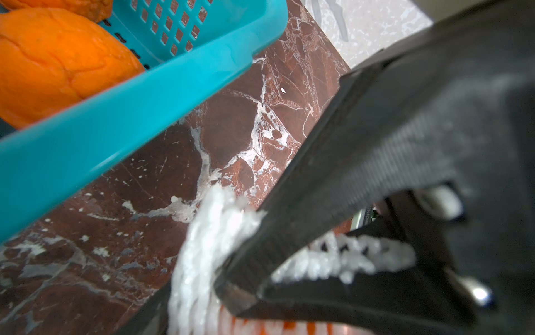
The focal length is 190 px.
The range from the camera to the blue basket seen at column 162, row 29 is 6 inches.
In the eye-in-hand camera, the up/down gap between the gripper's aim and the orange seen at column 62, row 58 is 4 inches up.
The lateral move that lines the hand up with the blue basket seen at column 162, row 29 is 3 inches to the left.
With respect to the fingers, the orange seen at column 62, row 58 is located on the left.
